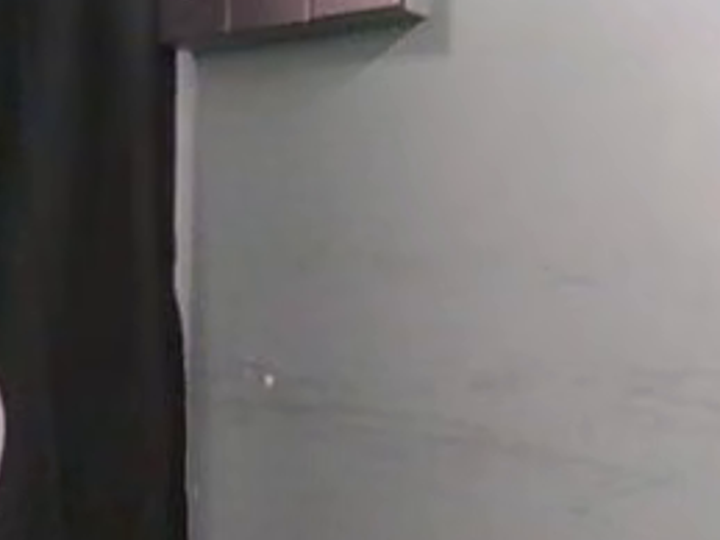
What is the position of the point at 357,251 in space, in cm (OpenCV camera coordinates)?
(-0.2, -1.3, 92.2)

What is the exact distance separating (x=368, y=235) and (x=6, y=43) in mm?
345

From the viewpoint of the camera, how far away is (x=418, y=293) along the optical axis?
883mm

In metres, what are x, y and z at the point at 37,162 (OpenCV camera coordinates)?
(-0.277, -0.090, 0.964)

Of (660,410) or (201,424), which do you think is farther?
(201,424)

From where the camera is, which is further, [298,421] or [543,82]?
[298,421]

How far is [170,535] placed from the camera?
99.6 centimetres

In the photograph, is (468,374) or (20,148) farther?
(20,148)

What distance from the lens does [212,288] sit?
3.373 feet

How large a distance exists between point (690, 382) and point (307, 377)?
347 millimetres

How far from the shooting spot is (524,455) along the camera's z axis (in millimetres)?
818

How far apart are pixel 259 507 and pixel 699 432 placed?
0.422 m

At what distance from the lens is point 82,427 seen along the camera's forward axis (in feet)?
3.256

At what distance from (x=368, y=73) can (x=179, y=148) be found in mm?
214

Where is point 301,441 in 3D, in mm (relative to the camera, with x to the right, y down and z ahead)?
(-51, 151, 956)

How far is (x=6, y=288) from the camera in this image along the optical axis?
3.139 feet

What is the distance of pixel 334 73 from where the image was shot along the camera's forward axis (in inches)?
36.94

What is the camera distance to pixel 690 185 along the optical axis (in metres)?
0.745

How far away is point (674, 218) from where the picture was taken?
75.3cm

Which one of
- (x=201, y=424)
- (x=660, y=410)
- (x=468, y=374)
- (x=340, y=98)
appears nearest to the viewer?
(x=660, y=410)

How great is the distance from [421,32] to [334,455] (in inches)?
13.92

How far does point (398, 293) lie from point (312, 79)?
201 millimetres

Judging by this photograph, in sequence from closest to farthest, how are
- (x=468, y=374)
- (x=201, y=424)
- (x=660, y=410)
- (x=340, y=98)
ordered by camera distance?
(x=660, y=410)
(x=468, y=374)
(x=340, y=98)
(x=201, y=424)
